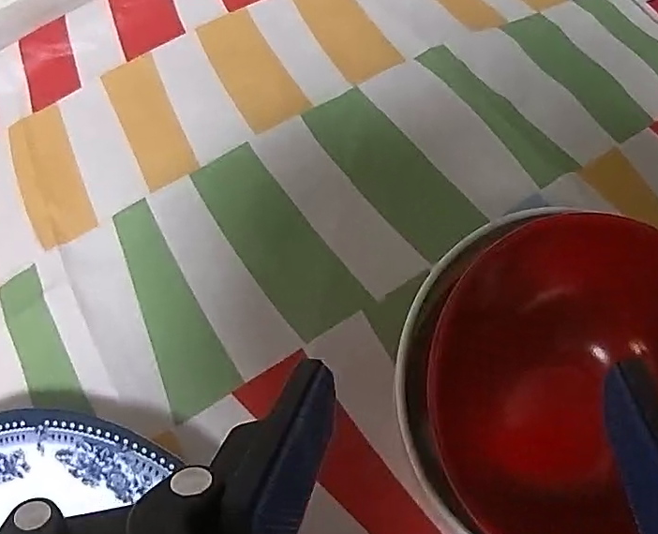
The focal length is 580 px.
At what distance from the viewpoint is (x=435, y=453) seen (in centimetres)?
15.2

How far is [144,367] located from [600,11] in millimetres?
371

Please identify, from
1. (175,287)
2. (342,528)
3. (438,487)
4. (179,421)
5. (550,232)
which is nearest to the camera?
(438,487)

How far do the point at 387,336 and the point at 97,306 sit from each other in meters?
0.142

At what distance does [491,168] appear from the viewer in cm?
29.0

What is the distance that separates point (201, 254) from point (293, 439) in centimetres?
19.6

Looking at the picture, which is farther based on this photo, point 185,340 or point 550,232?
point 185,340

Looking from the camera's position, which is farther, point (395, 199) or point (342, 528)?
point (395, 199)

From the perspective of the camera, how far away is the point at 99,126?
0.322 meters

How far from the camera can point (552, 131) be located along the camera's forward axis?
0.301m

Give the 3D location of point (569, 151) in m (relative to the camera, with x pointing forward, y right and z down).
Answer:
(0.295, 0.132, -0.064)

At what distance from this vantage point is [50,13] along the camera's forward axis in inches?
13.75

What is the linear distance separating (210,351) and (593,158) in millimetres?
226

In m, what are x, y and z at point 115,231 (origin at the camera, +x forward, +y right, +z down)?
(0.288, -0.113, -0.016)

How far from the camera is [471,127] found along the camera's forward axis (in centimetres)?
30.2

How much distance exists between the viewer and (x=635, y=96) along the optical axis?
312 millimetres

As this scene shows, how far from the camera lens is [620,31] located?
0.341m

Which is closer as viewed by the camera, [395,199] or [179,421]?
[179,421]

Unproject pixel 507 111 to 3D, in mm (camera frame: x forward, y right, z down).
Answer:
(307, 100, -89)

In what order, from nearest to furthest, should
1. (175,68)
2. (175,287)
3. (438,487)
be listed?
1. (438,487)
2. (175,287)
3. (175,68)

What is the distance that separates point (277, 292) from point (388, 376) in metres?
0.064

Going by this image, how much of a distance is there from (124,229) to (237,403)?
0.110m

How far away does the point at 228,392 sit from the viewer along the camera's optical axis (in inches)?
9.78
